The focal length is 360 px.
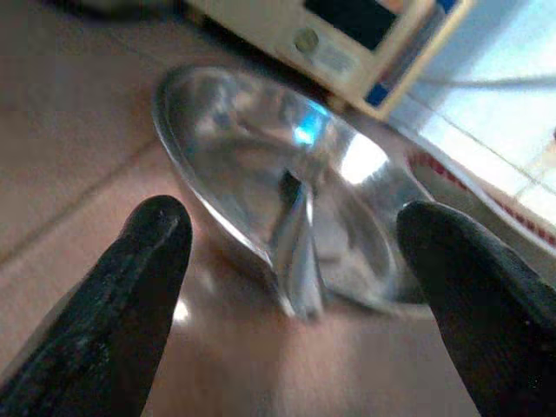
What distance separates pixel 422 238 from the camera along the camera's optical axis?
0.092 meters

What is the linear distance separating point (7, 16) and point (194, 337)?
0.190 meters

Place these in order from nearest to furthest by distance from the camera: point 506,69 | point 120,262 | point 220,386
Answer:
1. point 120,262
2. point 220,386
3. point 506,69

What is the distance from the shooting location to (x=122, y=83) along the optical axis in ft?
0.611

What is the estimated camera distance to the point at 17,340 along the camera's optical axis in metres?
0.083

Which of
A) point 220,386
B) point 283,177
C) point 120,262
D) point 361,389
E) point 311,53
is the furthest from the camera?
point 311,53

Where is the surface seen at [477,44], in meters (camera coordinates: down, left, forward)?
(-0.200, -0.240, 0.422)

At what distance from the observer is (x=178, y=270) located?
8.7 centimetres

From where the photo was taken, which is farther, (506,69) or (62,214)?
(506,69)

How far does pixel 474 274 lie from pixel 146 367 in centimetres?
7.0

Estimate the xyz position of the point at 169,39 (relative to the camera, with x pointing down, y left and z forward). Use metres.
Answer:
(-0.127, 0.082, 0.260)

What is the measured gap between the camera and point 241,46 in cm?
32.9

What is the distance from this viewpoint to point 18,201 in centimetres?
10.8

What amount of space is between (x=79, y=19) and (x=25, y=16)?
1.35 inches

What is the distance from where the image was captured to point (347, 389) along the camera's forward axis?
0.399ft

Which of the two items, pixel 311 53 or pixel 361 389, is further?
pixel 311 53

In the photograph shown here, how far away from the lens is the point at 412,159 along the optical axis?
393 millimetres

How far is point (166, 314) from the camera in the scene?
80mm

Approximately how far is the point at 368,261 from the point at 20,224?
0.152 metres

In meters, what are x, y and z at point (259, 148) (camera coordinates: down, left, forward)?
(-0.036, 0.012, 0.207)

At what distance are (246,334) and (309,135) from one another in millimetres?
148

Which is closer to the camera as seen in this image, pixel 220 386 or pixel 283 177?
pixel 220 386

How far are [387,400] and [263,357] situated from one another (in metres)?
0.052
